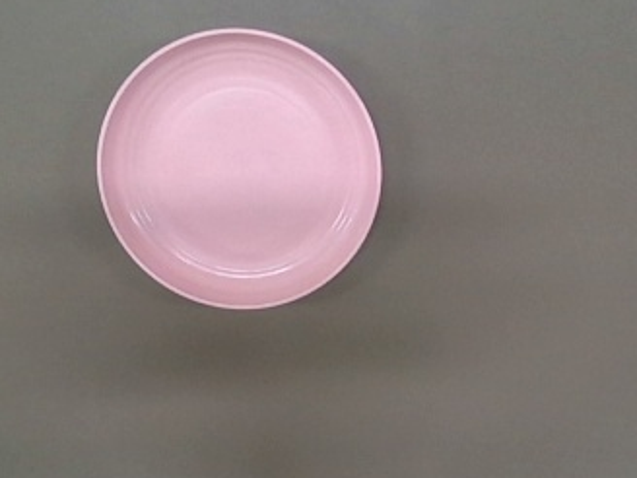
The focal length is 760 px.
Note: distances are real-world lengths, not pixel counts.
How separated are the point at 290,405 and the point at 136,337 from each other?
13.5cm

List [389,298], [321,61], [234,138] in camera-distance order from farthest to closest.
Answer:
1. [389,298]
2. [234,138]
3. [321,61]

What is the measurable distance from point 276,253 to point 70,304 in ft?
0.54

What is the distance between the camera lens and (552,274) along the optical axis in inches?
23.07

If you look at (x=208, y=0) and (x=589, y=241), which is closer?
(x=208, y=0)

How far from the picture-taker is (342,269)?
57.1 centimetres

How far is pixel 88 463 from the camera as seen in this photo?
61.9cm

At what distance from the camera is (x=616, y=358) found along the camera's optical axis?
60.8 cm

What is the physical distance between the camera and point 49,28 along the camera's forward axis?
20.71 inches

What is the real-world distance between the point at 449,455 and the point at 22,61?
45.0cm

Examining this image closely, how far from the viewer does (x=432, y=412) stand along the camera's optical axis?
0.62 meters

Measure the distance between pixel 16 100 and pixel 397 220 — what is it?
0.28 metres

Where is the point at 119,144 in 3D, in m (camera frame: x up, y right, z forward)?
(0.065, -0.140, 0.540)

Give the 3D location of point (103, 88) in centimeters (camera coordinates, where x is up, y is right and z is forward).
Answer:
(10.4, -15.0, 53.8)

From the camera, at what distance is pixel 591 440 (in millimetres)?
628

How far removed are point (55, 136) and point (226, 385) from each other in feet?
0.75

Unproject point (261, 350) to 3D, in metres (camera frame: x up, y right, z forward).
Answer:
(-0.090, -0.046, 0.596)

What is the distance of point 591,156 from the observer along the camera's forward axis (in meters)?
0.56

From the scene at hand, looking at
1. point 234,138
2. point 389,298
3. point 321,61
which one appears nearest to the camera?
point 321,61

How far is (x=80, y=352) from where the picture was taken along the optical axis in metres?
0.59

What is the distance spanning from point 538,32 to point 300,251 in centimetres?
23.1

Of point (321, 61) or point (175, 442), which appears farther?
point (175, 442)

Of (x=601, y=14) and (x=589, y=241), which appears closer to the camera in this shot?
(x=601, y=14)
